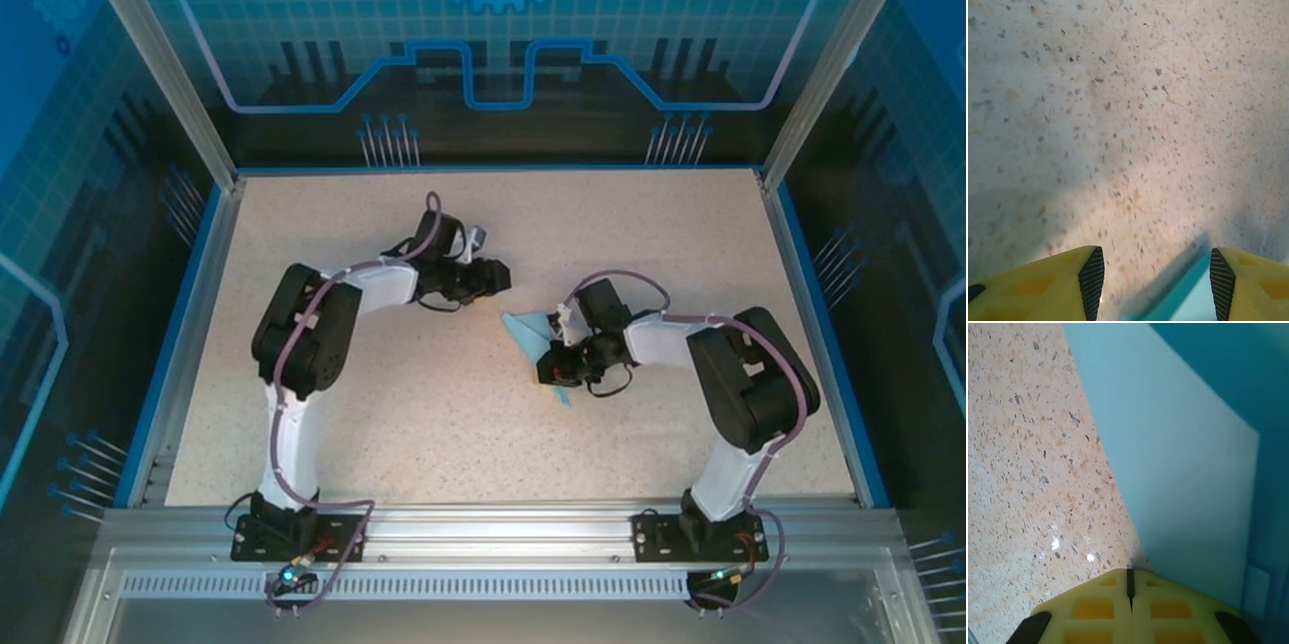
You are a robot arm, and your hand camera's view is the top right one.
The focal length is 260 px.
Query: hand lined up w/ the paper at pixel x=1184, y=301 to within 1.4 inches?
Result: No
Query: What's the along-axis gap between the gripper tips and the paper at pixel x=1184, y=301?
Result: 2.5 centimeters
